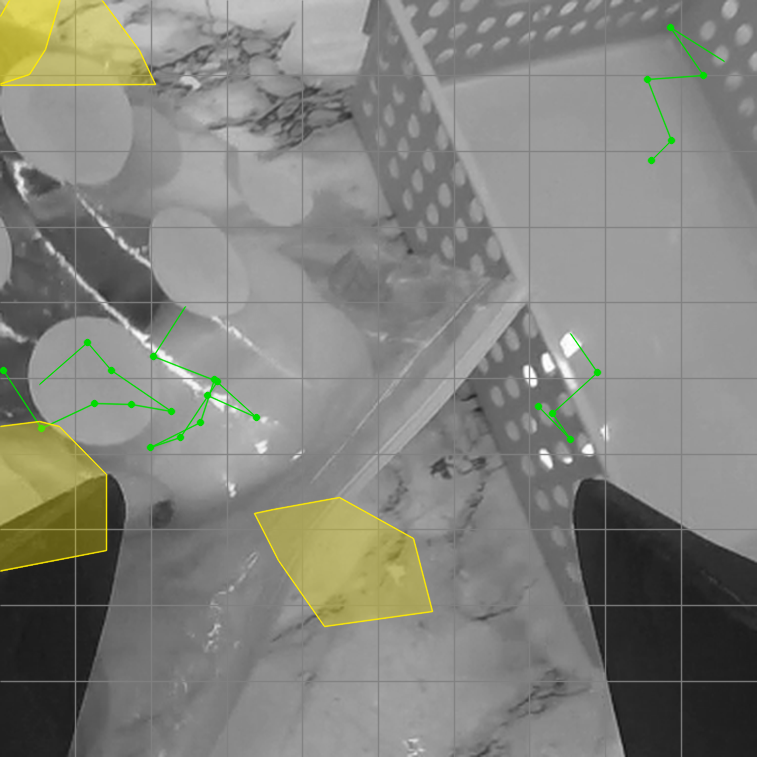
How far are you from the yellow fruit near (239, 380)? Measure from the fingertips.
5.5 cm
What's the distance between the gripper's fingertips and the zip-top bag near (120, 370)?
6.1 cm
